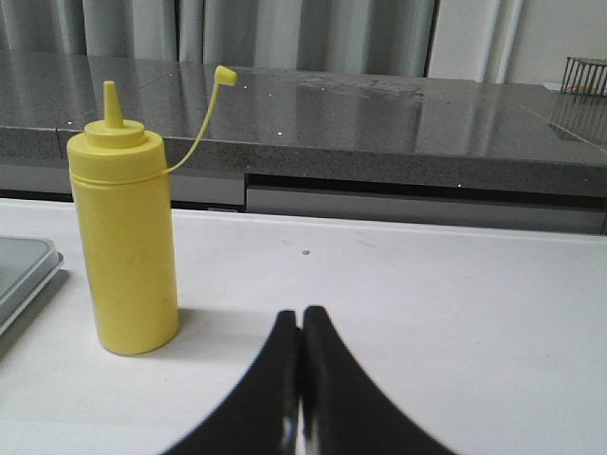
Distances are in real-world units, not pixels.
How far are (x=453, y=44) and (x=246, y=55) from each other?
0.491 m

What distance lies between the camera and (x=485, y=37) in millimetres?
1060

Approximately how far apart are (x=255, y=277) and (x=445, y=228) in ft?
0.851

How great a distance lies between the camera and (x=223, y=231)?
1.803ft

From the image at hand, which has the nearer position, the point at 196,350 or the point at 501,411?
the point at 501,411

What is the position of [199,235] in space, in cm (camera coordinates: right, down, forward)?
(-11.7, 2.2, 53.9)

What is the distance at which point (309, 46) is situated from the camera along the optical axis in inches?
44.38

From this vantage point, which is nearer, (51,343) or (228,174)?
(51,343)

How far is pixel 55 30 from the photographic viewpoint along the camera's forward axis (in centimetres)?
113.8

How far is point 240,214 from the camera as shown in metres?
0.594

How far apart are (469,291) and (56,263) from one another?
1.280 feet

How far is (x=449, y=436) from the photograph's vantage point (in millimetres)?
305

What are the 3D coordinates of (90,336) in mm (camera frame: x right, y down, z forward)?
(-167, 95, 375)

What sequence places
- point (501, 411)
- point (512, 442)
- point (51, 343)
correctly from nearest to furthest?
point (512, 442) < point (501, 411) < point (51, 343)

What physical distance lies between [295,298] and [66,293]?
0.678ft

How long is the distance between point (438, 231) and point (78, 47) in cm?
99.8

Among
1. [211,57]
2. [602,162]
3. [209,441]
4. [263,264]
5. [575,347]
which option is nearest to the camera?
[209,441]

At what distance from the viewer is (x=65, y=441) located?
0.289 metres

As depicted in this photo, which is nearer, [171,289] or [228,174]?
[171,289]

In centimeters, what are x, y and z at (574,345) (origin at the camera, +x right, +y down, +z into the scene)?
(22.8, 10.7, 39.2)

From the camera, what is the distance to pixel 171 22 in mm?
1095

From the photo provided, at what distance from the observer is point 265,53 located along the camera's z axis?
1140 mm

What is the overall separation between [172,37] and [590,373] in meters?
1.064
